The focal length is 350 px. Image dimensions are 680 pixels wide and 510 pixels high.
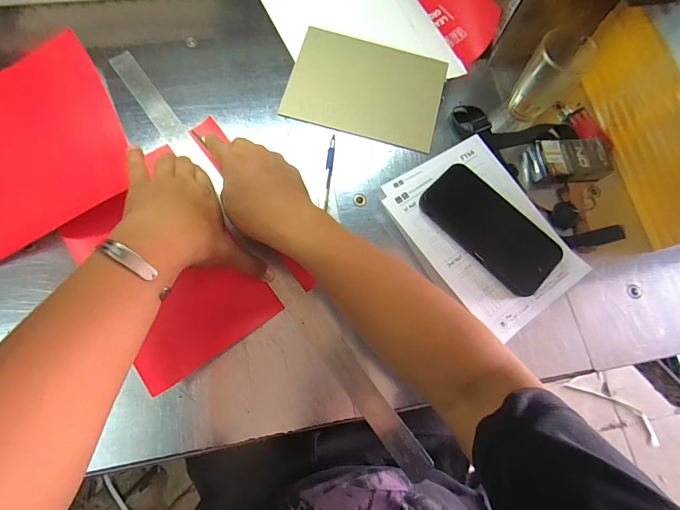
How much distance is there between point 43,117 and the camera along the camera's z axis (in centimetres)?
41.0

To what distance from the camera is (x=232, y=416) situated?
359 mm

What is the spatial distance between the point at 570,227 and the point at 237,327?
427 millimetres

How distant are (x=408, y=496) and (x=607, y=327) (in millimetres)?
299

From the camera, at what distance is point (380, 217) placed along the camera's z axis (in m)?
0.43

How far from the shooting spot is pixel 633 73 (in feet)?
1.40

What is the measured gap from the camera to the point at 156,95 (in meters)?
0.45

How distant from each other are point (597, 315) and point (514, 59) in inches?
14.10

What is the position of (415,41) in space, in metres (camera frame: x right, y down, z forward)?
(0.108, -0.306, 0.495)

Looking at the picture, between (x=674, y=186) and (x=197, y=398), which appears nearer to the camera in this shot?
(x=197, y=398)

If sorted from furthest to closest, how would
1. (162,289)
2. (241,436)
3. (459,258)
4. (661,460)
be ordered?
(661,460)
(459,258)
(241,436)
(162,289)

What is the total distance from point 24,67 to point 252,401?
487 mm

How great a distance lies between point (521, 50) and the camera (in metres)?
0.47

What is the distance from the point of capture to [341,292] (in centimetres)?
31.1

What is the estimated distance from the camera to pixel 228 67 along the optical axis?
0.47m

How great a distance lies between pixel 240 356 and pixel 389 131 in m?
0.34

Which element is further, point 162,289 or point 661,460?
point 661,460

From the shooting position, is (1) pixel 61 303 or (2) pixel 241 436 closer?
(1) pixel 61 303

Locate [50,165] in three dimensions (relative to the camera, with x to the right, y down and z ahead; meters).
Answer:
(-0.334, -0.103, 0.399)

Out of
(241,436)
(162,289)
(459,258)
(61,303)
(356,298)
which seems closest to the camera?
(61,303)

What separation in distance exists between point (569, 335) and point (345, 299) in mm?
279

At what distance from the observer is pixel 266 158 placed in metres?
0.34

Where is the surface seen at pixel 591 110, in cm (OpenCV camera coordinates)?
(35.3, -20.3, 48.6)
